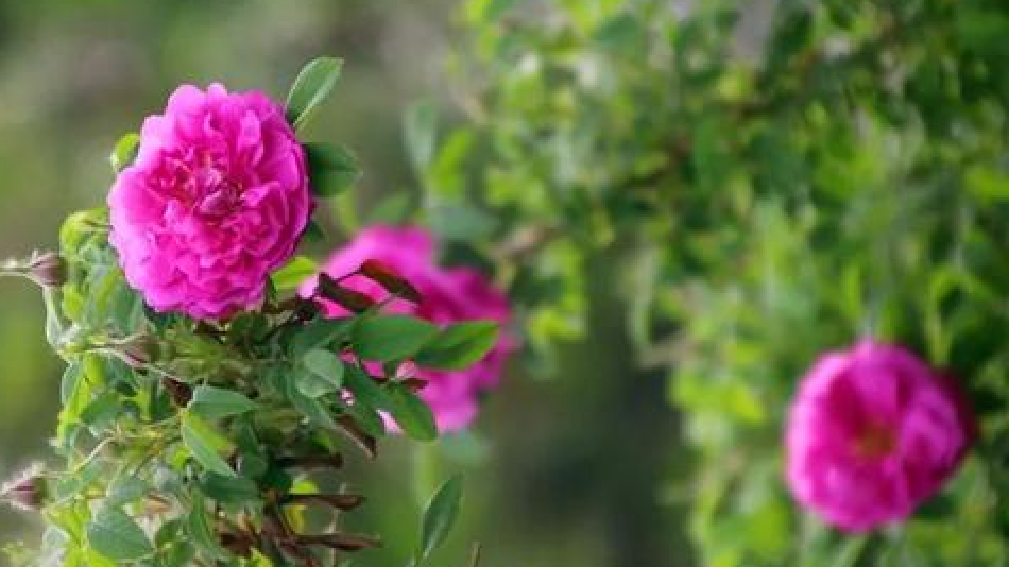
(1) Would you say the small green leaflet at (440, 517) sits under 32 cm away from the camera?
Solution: No.
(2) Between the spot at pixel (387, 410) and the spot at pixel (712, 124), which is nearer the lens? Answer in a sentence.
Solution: The spot at pixel (387, 410) is in front.
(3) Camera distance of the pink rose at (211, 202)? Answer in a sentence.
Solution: It's about 74.4 cm away.
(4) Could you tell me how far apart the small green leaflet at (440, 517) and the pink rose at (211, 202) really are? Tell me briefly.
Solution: Roughly 11.2 cm.
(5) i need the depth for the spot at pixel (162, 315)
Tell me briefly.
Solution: 75.6 cm, roughly.
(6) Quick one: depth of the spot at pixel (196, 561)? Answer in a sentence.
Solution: That's 77.6 cm.
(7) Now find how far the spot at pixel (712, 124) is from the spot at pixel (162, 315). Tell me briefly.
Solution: Best guess: 33.3 cm.
